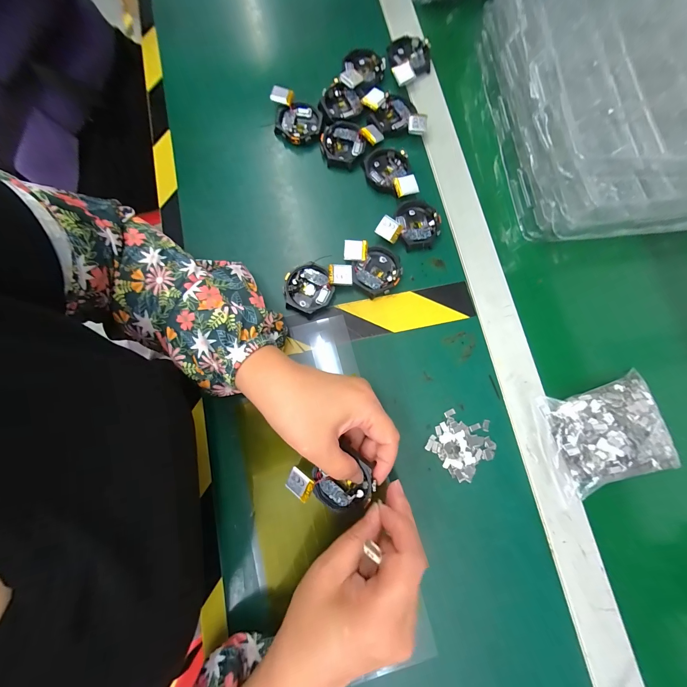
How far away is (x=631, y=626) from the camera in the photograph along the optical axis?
1.537 feet

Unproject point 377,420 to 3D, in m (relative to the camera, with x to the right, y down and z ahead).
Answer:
(0.024, 0.056, 0.217)

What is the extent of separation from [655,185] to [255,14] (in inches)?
21.50

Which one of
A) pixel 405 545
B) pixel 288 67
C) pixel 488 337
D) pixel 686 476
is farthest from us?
pixel 288 67

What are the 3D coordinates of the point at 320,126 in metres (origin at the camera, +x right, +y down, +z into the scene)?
(-0.026, -0.248, 0.340)

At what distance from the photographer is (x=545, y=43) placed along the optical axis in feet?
0.950

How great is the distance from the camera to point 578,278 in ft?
1.749

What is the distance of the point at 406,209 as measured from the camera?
32.5cm

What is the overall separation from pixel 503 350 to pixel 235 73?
856 mm

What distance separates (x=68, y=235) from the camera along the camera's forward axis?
195mm

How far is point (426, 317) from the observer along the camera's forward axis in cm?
30.4

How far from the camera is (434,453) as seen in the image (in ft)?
0.907

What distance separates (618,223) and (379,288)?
0.246m

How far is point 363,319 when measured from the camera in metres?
0.302

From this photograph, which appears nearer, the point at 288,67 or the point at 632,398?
the point at 632,398

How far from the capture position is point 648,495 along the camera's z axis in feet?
1.615

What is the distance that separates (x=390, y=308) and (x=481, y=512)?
208 mm

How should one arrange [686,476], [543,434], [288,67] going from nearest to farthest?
[543,434]
[686,476]
[288,67]

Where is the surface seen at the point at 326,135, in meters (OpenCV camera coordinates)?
(-0.019, -0.237, 0.340)

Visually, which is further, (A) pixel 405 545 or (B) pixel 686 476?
(B) pixel 686 476

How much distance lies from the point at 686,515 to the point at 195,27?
3.748 ft

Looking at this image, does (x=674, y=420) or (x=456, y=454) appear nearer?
(x=456, y=454)

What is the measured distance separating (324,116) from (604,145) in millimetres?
292
